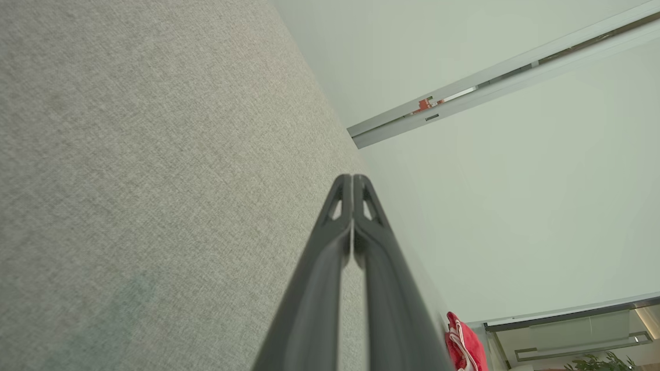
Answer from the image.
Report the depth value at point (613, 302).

985mm

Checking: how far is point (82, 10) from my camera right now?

151mm

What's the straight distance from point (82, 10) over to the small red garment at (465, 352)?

692mm

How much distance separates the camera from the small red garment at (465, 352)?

538mm

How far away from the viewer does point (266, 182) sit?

238mm

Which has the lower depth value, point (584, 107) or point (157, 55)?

point (157, 55)

